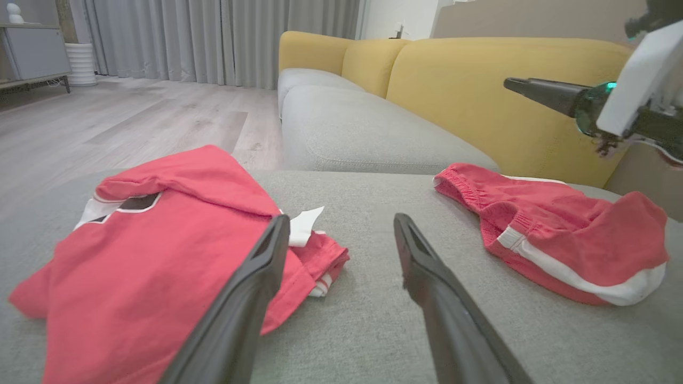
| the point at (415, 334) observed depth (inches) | 7.0 |
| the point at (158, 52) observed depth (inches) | 112.1 |
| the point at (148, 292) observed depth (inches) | 5.6 |
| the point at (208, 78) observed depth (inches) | 122.3 |
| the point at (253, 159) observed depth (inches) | 52.4 |
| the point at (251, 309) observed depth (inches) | 2.6 |
